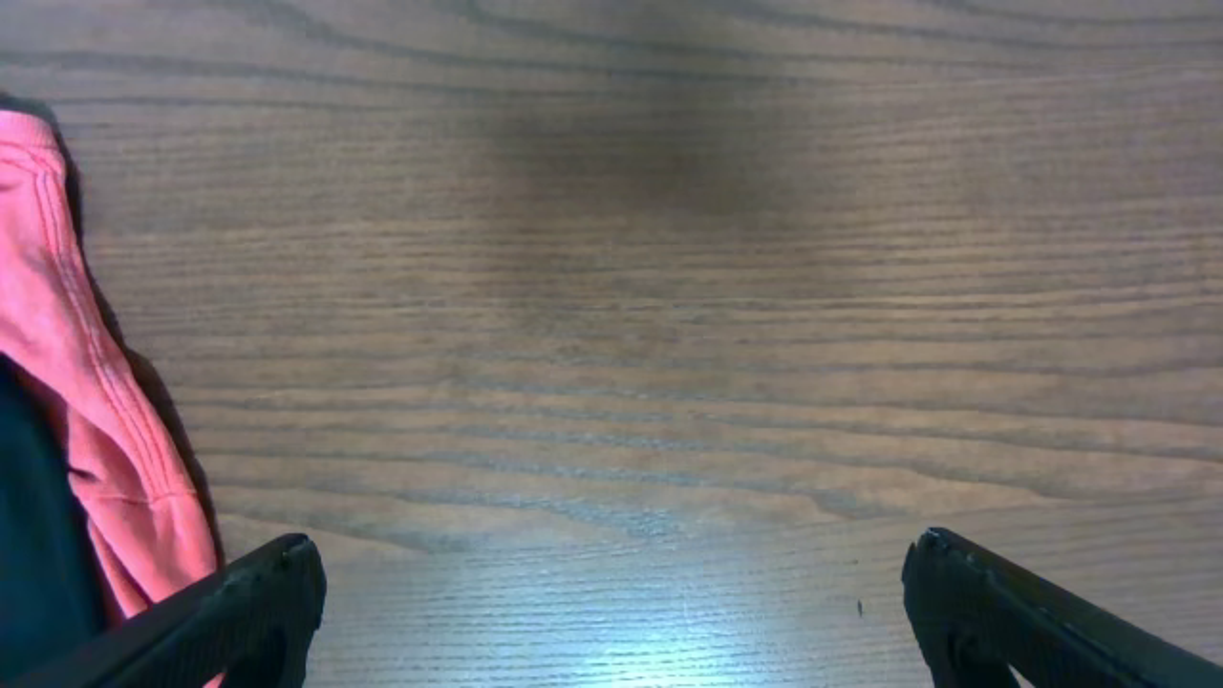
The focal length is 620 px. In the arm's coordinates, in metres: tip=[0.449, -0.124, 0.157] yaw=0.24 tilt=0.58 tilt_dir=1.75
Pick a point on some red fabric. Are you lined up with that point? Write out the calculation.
Red fabric: pixel (128, 480)
Spot straight below the gripper: (598, 473)
Gap right in the picture ≈ -0.185 m
Gap up in the picture ≈ -0.004 m
Picture right, in the arm's axes = (cos(yaw), sin(yaw)) = (cos(0.24), sin(0.24)) = (0.971, 0.238)
Picture up, in the arm's axes = (-sin(yaw), cos(yaw)) = (-0.238, 0.971)
Move = gap right · picture right + gap up · picture up = -0.185 · (0.971, 0.238) + (-0.004) · (-0.238, 0.971) = (-0.179, -0.048) m
New position = tip + move = (0.449, -0.124) + (-0.179, -0.048) = (0.270, -0.172) m
Length of the move = √((-0.179)² + (-0.048)²) = 0.185 m
Lined up (within 0.02 m)? 0.185 ≥ 0.02, so no
